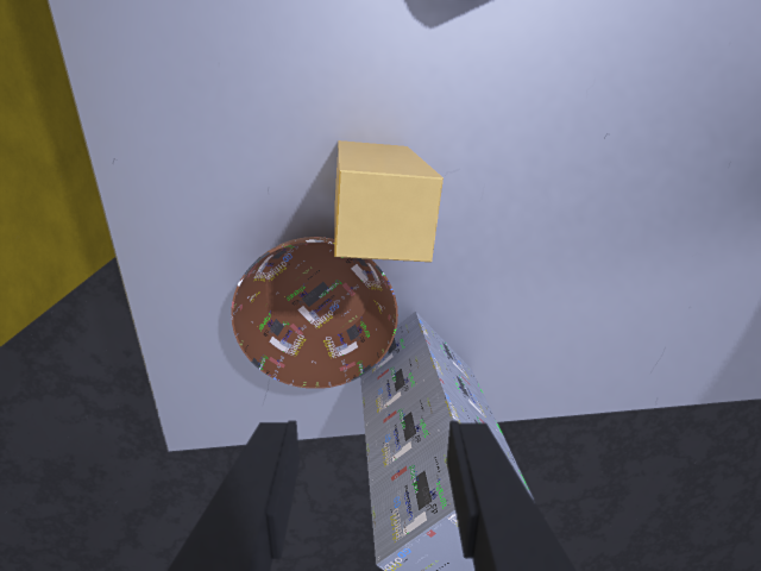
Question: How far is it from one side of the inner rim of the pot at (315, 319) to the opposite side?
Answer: approximately 4.6 in

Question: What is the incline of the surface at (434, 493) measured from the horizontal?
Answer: approximately 90 deg

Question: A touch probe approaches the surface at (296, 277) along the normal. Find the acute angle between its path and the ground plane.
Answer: approximately 90 deg

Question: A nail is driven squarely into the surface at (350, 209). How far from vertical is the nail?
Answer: approximately 0 deg

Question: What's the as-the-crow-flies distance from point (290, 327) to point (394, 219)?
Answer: approximately 7.6 in

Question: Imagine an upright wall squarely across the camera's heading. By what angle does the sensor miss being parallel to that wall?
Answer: approximately 67 deg

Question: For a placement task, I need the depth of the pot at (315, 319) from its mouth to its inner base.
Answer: approximately 1.9 in

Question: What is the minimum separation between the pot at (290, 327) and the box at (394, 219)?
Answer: approximately 0.7 in

